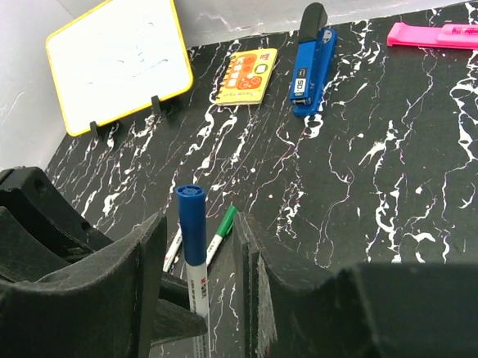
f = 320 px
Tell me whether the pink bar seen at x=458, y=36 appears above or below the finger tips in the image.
The pink bar seen at x=458, y=36 appears above the finger tips in the image.
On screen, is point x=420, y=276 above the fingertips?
No.
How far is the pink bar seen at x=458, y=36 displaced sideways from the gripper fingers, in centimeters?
28.2 centimeters right, more or less.
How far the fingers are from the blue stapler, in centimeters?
About 35.7 centimeters straight-line.
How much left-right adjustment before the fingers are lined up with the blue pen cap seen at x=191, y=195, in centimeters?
For the blue pen cap: 0.2 centimeters left.
